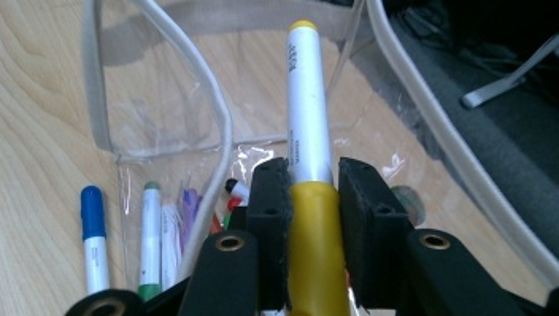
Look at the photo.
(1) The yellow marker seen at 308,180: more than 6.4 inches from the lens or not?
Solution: No
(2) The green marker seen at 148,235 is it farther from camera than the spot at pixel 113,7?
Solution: Yes
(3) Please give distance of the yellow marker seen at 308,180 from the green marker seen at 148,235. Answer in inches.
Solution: 8.6 inches
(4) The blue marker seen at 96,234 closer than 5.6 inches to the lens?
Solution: No
